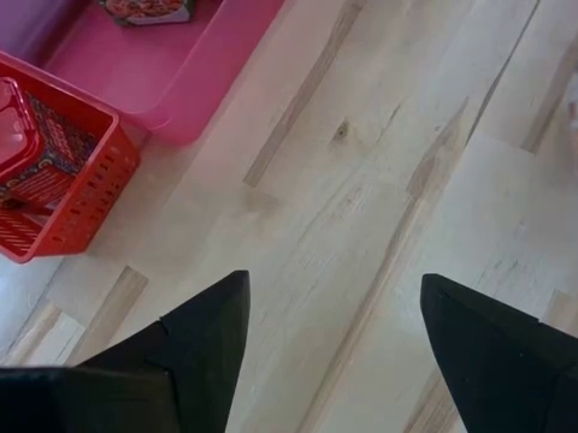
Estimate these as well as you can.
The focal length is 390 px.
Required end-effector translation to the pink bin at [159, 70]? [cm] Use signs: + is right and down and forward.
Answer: [-13, -6, +26]
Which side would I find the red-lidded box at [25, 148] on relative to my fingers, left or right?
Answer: left
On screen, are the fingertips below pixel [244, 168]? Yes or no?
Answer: Yes.
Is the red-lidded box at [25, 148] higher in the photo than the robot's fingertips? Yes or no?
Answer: Yes.
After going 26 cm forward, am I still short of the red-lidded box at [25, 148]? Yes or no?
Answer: No.
